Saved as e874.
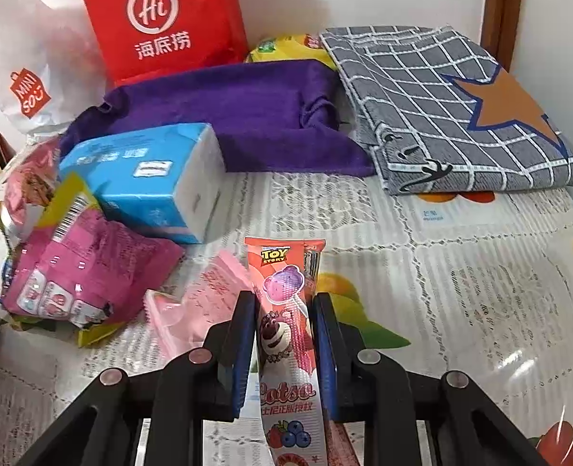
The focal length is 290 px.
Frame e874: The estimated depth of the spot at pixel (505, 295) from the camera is 155 millimeters.
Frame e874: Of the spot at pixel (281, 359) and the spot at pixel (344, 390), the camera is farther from the spot at pixel (281, 359).
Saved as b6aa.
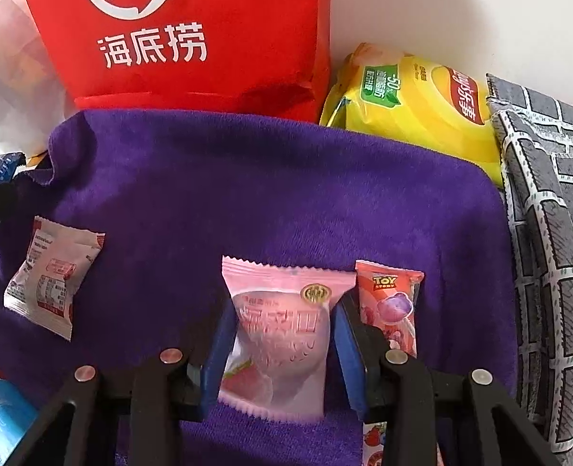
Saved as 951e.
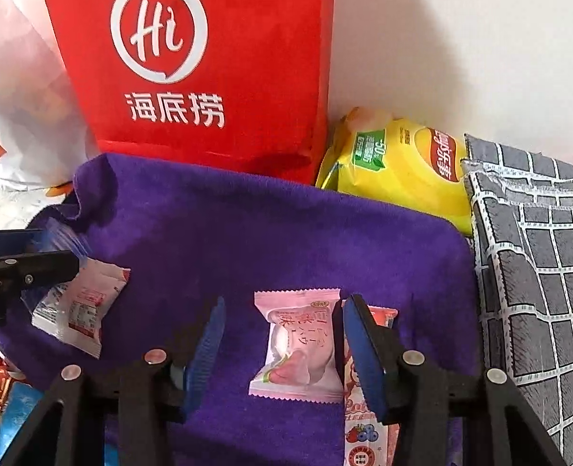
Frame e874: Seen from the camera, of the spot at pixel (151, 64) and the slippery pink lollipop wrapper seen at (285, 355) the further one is the spot at pixel (151, 64).
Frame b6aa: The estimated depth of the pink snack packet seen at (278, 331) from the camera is 106 millimeters.
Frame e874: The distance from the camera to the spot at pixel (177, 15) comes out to 308 millimeters.
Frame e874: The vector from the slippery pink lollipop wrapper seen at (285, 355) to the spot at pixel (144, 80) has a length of 468 millimeters.
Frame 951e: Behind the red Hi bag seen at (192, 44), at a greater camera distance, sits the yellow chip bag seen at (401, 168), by 70 millimeters.
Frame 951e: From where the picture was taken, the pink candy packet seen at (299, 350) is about 156 millimeters away.
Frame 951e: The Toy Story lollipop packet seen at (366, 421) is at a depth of 122 millimeters.
